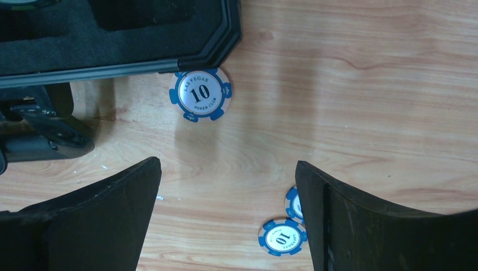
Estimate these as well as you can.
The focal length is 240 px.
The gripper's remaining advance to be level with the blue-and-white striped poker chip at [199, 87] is 3.8 cm.
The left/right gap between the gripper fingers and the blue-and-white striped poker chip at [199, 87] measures 1.7 cm left.
